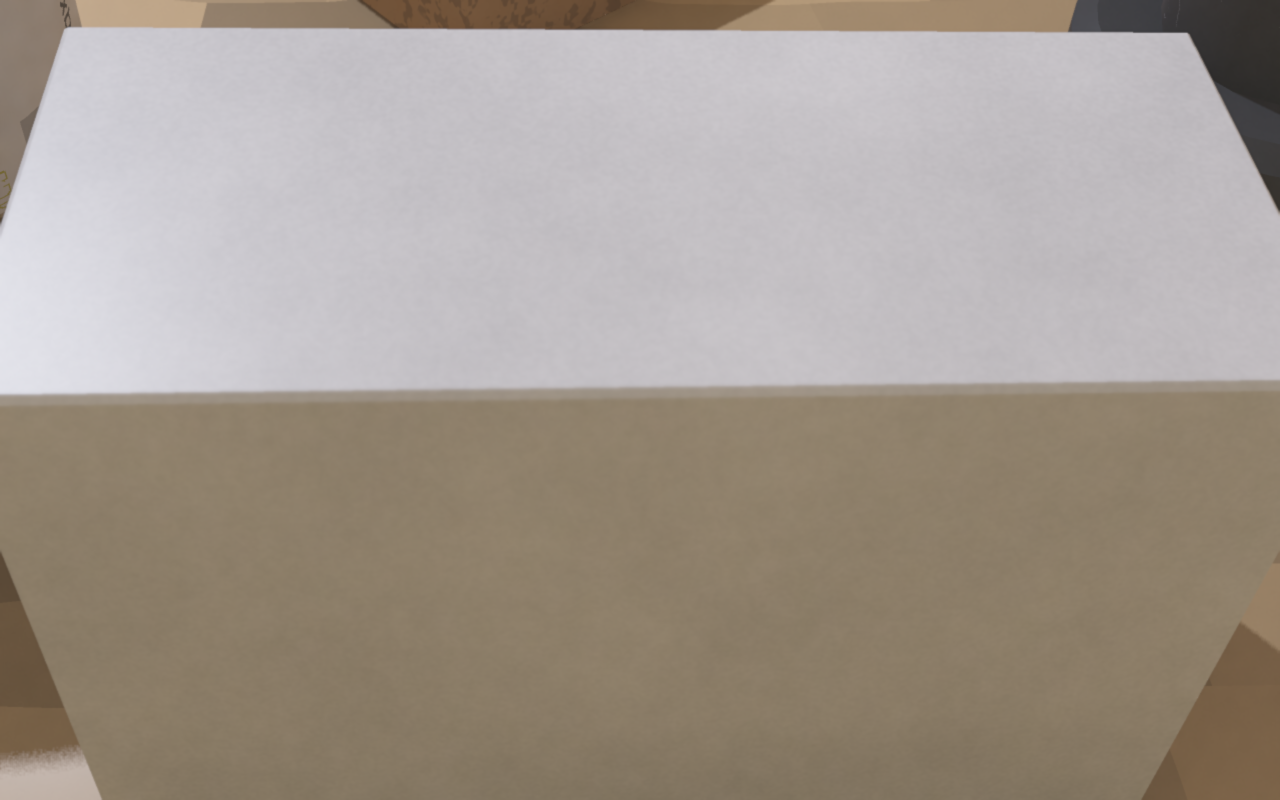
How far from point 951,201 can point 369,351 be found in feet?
0.224

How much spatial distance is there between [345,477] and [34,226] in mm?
44

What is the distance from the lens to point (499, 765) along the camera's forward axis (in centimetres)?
21.0

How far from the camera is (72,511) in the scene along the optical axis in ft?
0.547

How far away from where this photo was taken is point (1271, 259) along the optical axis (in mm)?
177

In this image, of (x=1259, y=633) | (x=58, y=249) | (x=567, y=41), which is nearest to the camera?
(x=58, y=249)

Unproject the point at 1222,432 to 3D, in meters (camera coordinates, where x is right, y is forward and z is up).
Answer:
(0.062, 0.168, -0.003)

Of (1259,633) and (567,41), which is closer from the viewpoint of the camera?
(567,41)

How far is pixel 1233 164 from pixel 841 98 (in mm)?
47

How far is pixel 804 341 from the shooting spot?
164 mm

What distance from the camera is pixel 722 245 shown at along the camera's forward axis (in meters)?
0.174

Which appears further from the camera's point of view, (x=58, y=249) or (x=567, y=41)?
(x=567, y=41)

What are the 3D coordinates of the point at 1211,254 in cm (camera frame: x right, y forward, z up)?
(6.3, 17.7, 1.6)

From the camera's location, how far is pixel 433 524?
0.172 m

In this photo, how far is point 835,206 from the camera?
0.589 feet

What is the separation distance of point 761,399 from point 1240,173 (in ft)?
0.227

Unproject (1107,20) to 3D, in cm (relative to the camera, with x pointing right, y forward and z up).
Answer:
(8.9, 30.4, 7.2)

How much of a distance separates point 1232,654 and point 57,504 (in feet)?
0.576

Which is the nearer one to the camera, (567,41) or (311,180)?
(311,180)

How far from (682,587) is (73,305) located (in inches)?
2.87

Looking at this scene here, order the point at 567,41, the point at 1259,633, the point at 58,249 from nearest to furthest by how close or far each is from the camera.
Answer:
1. the point at 58,249
2. the point at 567,41
3. the point at 1259,633

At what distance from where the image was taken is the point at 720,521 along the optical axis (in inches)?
6.86

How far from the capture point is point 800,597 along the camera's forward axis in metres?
0.186
